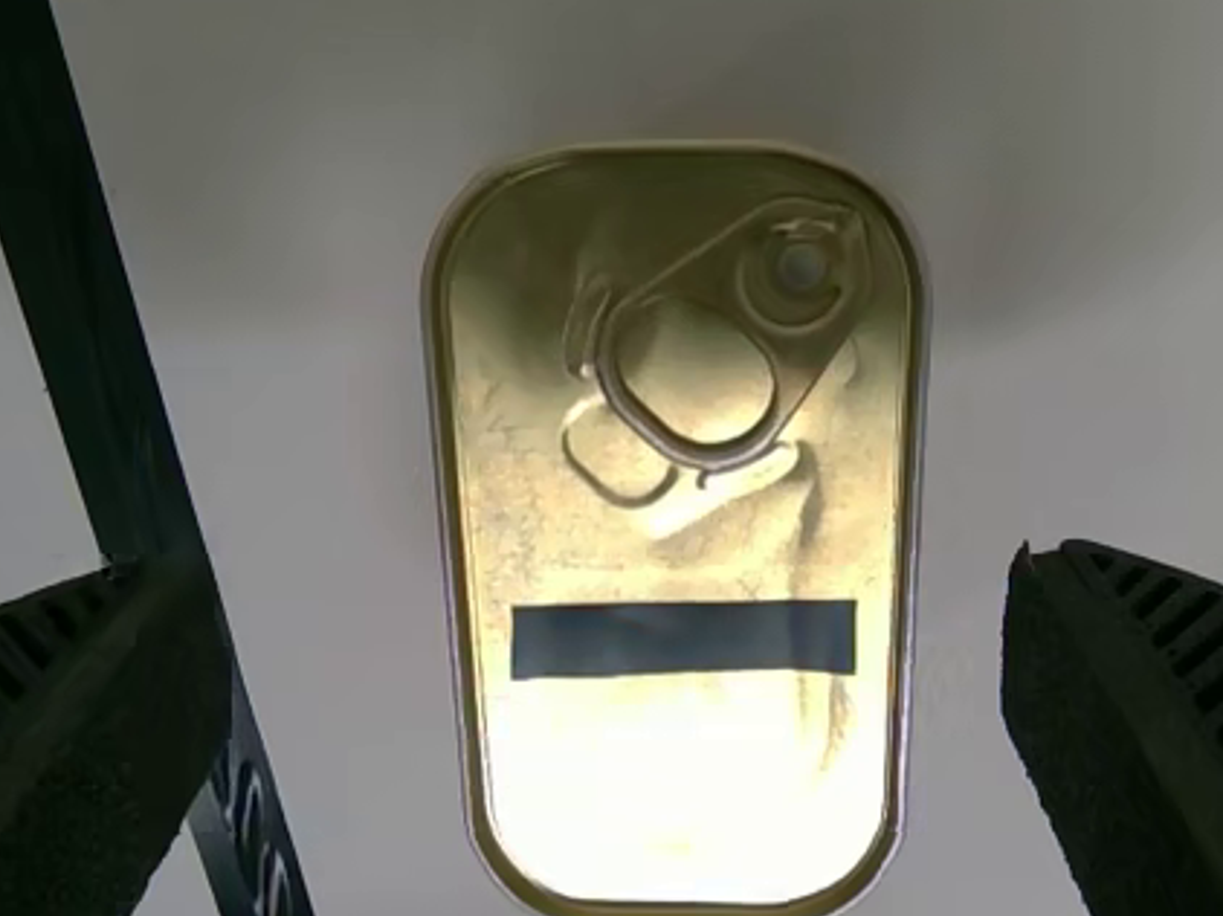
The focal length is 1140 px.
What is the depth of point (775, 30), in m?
0.16
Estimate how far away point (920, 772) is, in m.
0.20
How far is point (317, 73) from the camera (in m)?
0.17
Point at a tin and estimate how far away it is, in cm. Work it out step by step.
Location: (682, 781)
Edges: (441, 537), (914, 537)
Size in the image = 914 - 441 = 473 px
Actual size ≈ 5.8 cm
Depth = focal length · actual size / size in the image = 1140 · 5.8 / 473 = 14.0 cm
